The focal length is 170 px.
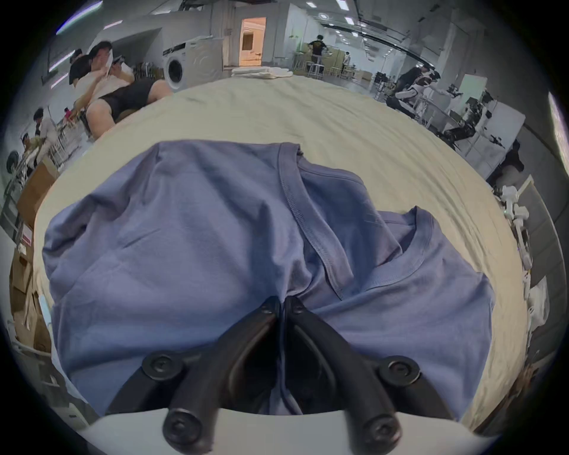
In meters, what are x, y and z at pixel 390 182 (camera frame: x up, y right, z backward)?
(0.057, 0.133, -0.181)

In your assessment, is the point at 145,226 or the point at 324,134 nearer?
the point at 145,226

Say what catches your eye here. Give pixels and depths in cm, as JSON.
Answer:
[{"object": "shirt", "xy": [191, 247], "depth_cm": 13.1}]

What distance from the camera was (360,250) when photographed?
0.146 m

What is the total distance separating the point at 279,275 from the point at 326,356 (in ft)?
0.222

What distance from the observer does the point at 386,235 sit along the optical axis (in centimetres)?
14.1

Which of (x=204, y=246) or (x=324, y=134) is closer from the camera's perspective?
(x=204, y=246)

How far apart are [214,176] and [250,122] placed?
121 millimetres

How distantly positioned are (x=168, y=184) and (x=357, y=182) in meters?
0.206

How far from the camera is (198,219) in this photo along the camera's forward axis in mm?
142

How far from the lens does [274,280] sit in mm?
121

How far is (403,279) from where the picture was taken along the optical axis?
0.429 ft

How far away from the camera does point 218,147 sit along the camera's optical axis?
0.602 ft

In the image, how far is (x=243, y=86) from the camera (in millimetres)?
380

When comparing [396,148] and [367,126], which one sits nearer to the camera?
[396,148]

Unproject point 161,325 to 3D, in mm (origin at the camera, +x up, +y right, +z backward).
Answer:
(-77, -98, -95)

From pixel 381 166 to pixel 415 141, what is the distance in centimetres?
28.9

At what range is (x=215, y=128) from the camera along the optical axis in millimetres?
205
